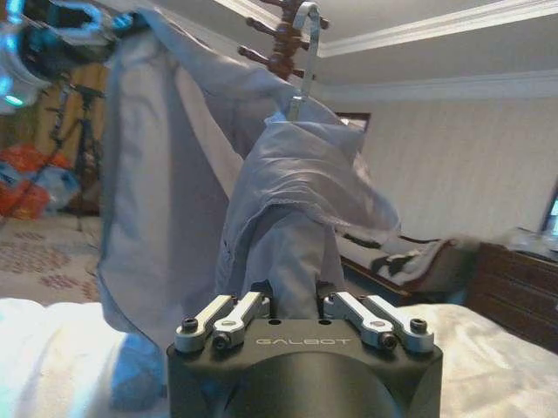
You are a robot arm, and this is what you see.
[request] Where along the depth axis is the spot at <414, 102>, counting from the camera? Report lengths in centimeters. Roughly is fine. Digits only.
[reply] 419
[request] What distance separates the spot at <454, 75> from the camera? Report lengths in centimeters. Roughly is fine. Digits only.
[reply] 365
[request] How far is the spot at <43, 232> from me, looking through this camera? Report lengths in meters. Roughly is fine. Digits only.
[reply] 2.87
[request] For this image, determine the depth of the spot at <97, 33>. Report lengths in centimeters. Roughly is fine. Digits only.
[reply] 37
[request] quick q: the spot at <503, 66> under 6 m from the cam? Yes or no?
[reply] yes
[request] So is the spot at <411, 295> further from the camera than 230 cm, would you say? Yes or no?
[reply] yes
